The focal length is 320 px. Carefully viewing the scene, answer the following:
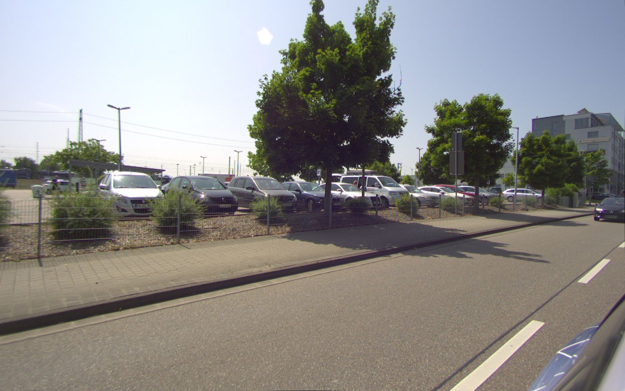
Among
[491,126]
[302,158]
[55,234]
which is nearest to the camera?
[55,234]

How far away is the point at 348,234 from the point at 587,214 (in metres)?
21.7

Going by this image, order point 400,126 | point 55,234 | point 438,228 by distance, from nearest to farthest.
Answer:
point 55,234 → point 438,228 → point 400,126

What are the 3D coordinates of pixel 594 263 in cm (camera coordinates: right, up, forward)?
(619, -149, 699)

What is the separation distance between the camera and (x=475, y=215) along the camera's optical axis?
17.3m

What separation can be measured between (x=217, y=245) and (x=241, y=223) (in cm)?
248

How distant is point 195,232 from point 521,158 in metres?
29.8

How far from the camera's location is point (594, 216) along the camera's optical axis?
68.2ft

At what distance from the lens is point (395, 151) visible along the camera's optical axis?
45.5ft

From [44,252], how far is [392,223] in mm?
10483

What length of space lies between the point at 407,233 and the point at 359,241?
2.44m

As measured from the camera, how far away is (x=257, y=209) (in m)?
8.92

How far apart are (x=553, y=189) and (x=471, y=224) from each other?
26413mm

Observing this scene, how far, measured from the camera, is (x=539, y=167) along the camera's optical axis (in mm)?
26700

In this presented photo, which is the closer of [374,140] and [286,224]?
[286,224]

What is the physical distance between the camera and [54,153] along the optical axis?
38548 mm

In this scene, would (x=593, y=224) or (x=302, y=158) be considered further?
(x=593, y=224)

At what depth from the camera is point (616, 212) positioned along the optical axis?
1796 centimetres

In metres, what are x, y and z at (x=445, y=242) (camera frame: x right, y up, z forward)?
(4.00, -1.42, 9.44)

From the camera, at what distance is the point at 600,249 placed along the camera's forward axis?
871cm

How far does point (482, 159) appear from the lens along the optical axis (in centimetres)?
1822

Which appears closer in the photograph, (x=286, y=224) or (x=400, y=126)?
(x=286, y=224)

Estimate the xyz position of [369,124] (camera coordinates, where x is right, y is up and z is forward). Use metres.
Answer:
(1.99, 2.09, 10.52)
